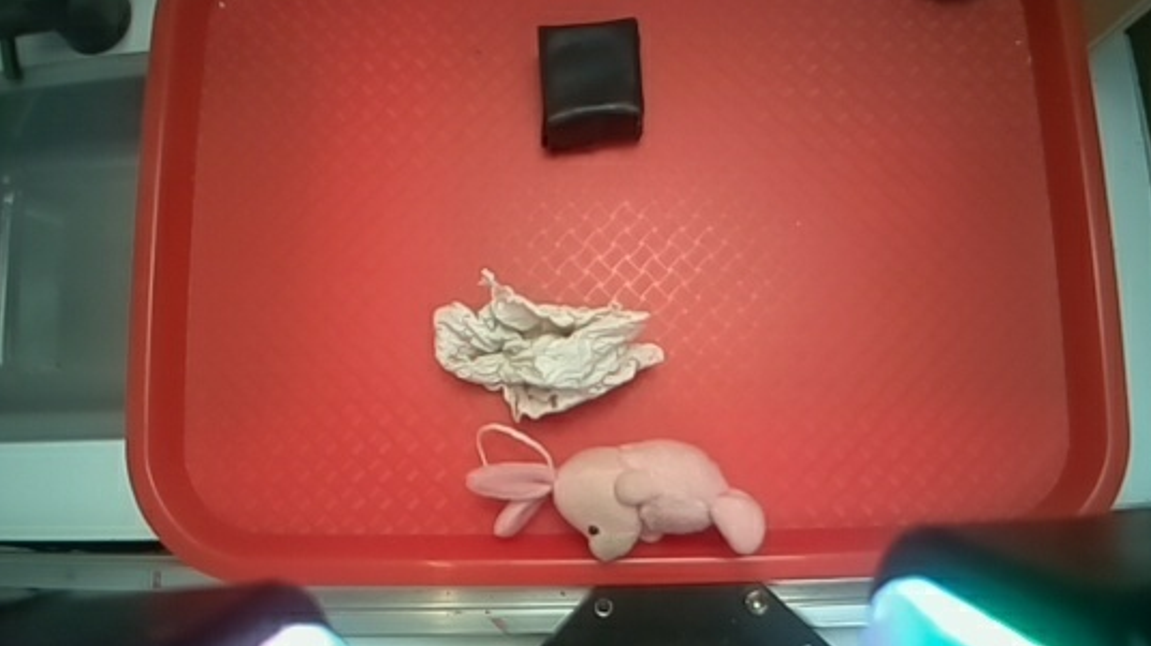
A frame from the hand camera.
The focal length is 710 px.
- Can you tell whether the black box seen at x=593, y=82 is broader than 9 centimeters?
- nope
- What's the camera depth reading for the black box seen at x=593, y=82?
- The black box seen at x=593, y=82 lies at roughly 28.7 centimeters from the camera.
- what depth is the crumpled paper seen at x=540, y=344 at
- In camera coordinates, the crumpled paper seen at x=540, y=344 has a depth of 27.8 centimeters.
